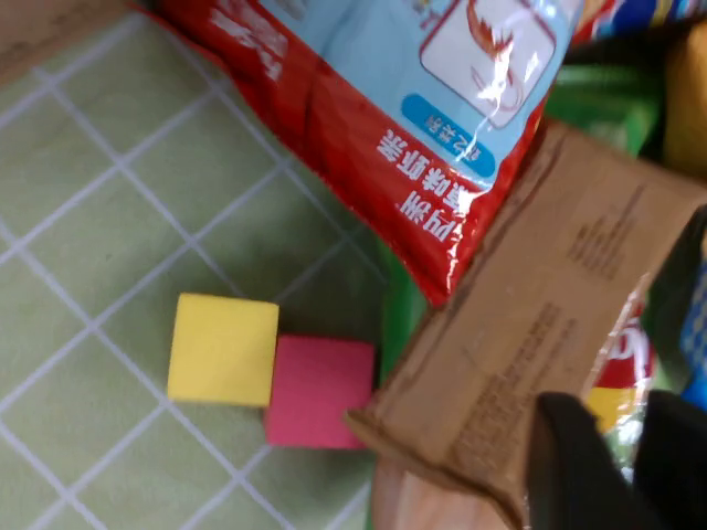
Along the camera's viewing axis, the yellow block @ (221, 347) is 23.1 centimeters out.
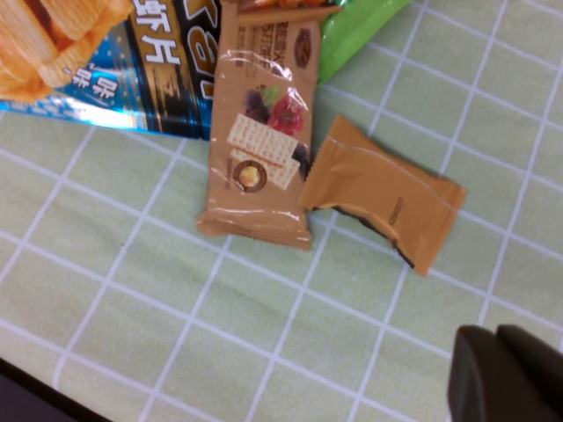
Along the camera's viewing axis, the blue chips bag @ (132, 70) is 27.4 centimeters out.
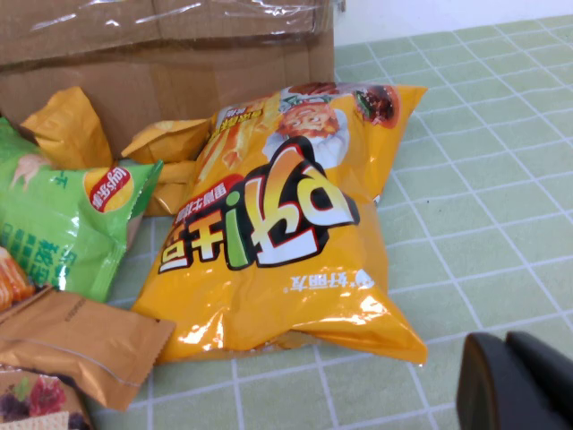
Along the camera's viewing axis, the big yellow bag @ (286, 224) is 30.0 centimeters out.
